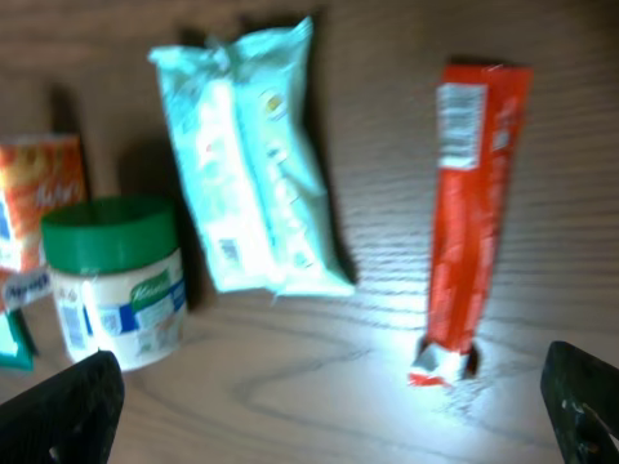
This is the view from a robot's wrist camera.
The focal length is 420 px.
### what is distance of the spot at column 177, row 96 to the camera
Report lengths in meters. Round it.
Approx. 0.20 m

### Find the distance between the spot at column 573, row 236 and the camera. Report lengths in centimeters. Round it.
Approx. 17 cm

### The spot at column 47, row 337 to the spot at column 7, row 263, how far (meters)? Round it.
Approx. 0.13 m

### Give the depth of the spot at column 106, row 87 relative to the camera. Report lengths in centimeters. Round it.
Approx. 25 cm

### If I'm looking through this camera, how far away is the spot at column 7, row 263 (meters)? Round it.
Approx. 0.25 m

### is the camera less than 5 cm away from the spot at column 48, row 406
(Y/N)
N

